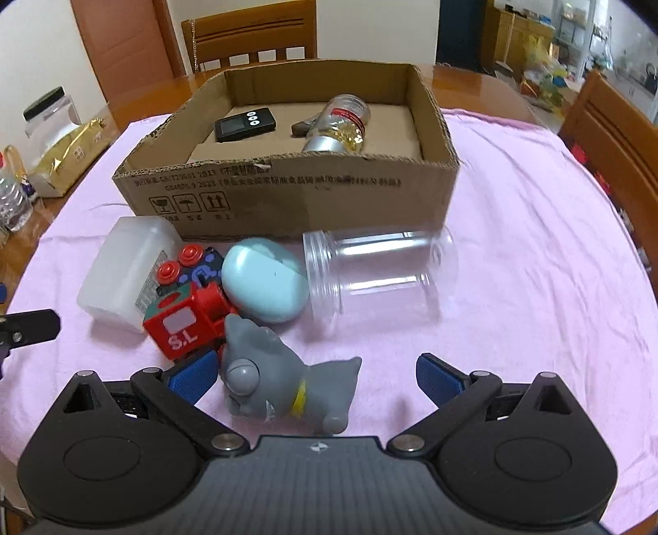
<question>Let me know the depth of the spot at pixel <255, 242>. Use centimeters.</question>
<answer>18.4 cm</answer>
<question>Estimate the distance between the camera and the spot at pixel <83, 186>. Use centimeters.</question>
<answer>32.6 cm</answer>
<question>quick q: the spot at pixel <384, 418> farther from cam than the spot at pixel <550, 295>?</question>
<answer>No</answer>
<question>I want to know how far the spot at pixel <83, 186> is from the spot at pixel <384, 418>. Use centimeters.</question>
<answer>46.3 cm</answer>
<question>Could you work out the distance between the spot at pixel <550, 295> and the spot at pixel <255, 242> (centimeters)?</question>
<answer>22.4 cm</answer>
